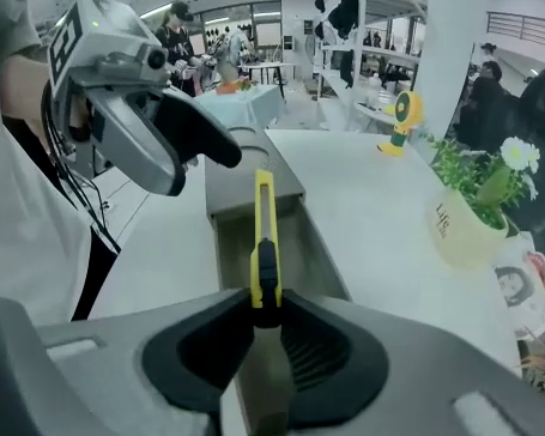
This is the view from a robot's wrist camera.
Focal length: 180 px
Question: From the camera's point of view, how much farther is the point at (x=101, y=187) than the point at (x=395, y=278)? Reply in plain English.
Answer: 133.5 cm more distance.

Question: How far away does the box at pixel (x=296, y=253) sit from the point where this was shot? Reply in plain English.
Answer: About 21.6 cm from the camera.

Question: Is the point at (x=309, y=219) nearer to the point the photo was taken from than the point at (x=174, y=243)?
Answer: Yes.

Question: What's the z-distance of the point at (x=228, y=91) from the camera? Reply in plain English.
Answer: The depth is 125.6 cm.

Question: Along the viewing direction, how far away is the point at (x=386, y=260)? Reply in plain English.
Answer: The depth is 21.8 cm.

